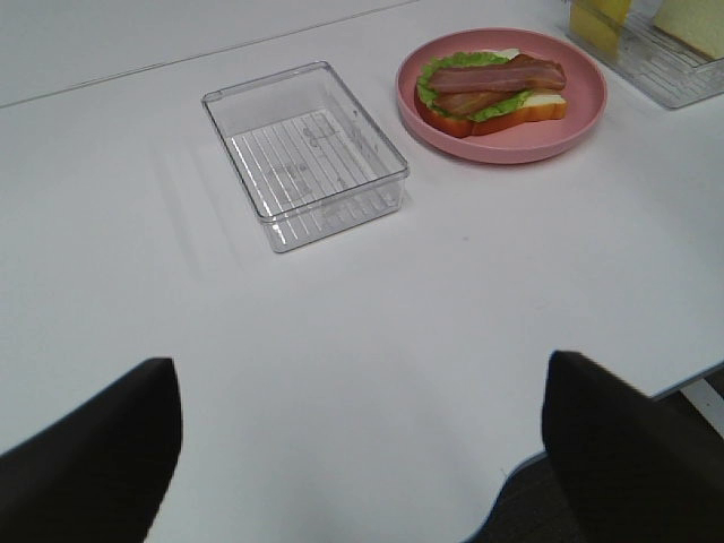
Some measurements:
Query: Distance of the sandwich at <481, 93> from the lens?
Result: I'd estimate 54.7 cm.
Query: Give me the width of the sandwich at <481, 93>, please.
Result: Around 14.6 cm, I'd say.
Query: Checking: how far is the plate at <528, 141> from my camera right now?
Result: The camera is 54.8 cm from the plate at <528, 141>.
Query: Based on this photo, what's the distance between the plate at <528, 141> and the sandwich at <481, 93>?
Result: That's roughly 6.6 cm.
